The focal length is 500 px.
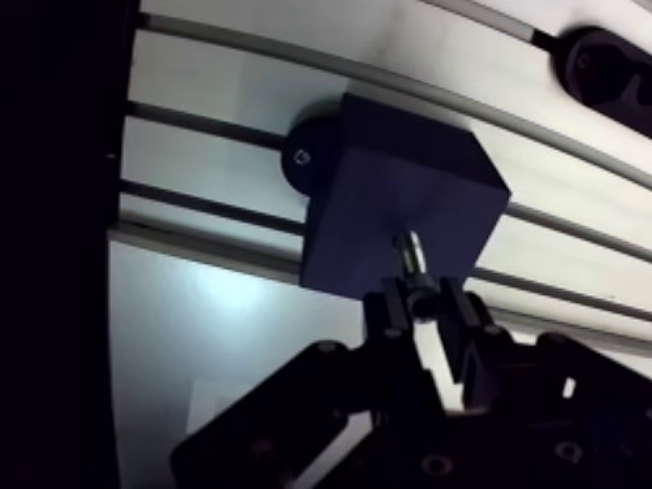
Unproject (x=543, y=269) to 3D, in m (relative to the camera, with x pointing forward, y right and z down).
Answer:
(0.312, 0.145, 0.017)

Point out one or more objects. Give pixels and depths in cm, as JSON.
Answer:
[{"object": "blue block", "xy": [368, 195], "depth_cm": 20.4}]

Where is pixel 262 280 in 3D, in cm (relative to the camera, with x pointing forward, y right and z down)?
(30.4, -3.9, 2.2)

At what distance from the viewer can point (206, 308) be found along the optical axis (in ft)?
1.042

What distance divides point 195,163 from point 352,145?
11.5 centimetres

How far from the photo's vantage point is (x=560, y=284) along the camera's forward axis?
12.51 inches

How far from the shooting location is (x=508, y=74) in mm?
241

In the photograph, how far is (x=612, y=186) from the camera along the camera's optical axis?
276mm

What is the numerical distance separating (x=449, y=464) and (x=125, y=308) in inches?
11.19

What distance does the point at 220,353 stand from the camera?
1.122 feet

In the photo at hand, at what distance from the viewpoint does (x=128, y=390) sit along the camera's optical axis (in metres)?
0.367

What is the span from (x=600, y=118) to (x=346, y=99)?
149mm

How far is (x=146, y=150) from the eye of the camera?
0.268 meters

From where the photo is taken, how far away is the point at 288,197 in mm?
285

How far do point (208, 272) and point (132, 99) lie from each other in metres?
0.114

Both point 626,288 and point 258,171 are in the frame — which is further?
point 626,288

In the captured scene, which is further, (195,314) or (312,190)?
(195,314)
